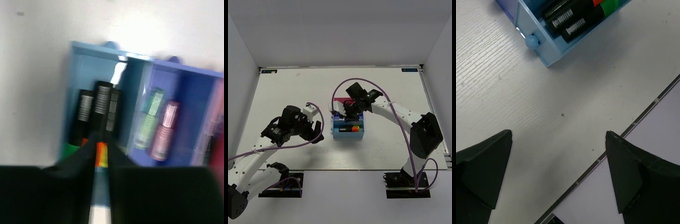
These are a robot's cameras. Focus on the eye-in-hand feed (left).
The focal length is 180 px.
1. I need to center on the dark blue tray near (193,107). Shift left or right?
right
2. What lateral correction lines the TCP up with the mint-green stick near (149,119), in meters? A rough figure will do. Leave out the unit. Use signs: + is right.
0.06
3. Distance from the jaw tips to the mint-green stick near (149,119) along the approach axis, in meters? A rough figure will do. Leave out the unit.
0.07
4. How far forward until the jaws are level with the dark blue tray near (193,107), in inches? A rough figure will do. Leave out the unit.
2
